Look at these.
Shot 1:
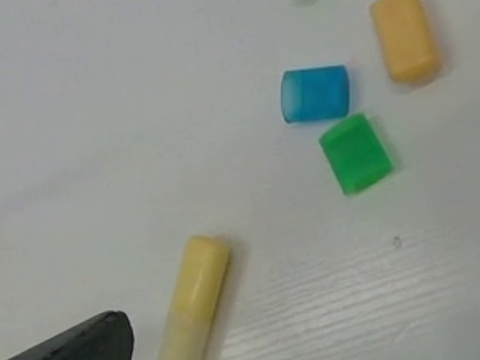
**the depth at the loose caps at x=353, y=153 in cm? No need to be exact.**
30 cm.

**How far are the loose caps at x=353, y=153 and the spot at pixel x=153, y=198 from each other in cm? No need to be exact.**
12 cm.

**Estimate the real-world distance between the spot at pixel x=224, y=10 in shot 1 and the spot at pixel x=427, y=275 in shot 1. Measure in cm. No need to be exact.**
18 cm.

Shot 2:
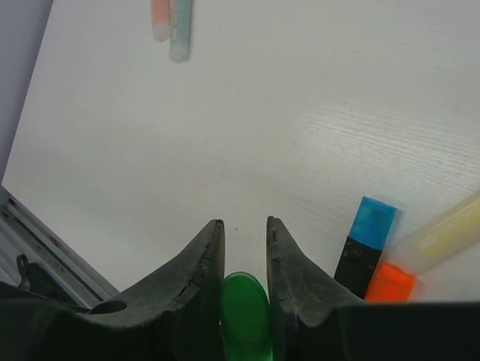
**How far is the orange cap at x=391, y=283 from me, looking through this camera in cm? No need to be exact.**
28 cm.

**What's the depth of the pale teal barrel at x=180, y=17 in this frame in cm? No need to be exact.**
46 cm.

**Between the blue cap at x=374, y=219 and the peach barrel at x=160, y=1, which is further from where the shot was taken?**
The peach barrel.

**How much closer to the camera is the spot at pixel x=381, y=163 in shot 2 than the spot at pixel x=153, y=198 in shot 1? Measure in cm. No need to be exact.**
6 cm.

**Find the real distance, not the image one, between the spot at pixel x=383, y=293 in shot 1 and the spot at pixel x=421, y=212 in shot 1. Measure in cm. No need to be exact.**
4 cm.

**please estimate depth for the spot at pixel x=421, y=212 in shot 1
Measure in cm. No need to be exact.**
29 cm.

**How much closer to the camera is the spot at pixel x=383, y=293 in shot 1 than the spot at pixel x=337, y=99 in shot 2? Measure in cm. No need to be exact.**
4 cm.

